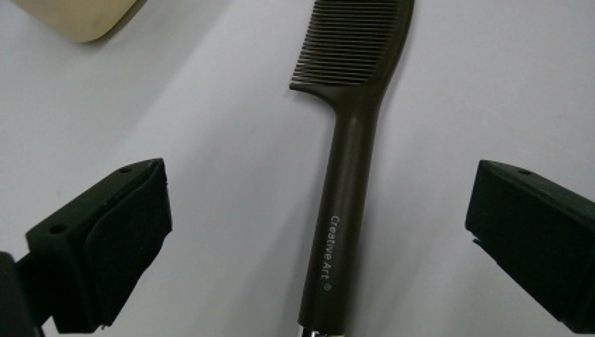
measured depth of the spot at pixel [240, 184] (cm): 15
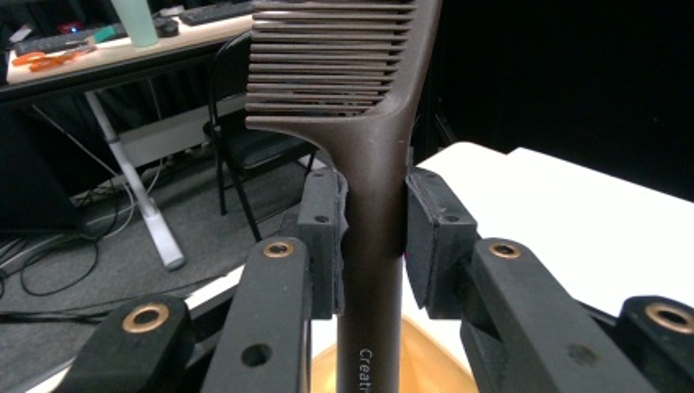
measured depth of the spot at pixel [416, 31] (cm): 10
